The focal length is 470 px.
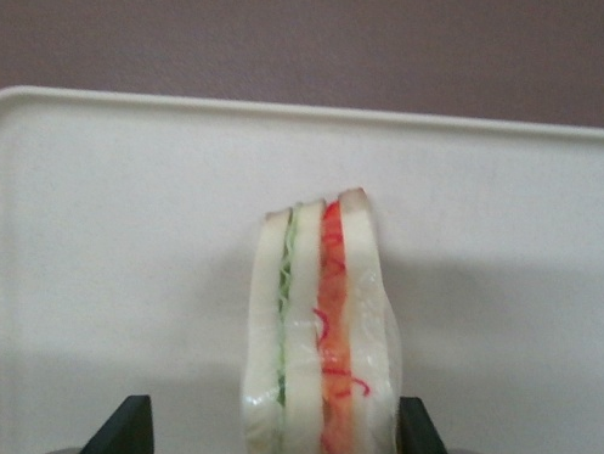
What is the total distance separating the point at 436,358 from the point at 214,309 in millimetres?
105

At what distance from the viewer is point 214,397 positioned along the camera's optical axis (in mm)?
219

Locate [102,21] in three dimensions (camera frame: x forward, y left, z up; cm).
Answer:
(21.0, 8.6, 8.8)

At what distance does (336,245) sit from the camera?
180mm

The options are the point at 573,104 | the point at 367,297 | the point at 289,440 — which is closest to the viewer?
the point at 289,440

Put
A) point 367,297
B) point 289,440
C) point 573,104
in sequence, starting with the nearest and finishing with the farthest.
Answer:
point 289,440, point 367,297, point 573,104

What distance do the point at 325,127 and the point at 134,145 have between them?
84mm

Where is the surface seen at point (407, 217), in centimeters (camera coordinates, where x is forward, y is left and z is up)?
(20.9, -4.7, 0.4)

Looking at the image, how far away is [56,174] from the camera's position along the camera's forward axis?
21.4cm

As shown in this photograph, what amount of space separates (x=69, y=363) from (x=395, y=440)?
0.161m

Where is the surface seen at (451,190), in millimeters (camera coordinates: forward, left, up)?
(207, -66, 16)

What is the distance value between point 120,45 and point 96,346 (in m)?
0.136

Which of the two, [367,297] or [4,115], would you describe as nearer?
[367,297]

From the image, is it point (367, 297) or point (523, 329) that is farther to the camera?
point (523, 329)

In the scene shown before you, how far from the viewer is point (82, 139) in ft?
0.697

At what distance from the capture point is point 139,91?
0.694 feet

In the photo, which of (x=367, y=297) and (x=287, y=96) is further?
(x=287, y=96)

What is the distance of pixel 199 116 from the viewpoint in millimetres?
209

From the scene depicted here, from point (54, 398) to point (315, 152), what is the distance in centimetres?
17.0

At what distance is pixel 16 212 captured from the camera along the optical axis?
217mm

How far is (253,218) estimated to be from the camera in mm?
212

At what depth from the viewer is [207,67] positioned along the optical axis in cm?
20.9

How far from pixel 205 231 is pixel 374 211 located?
76 millimetres
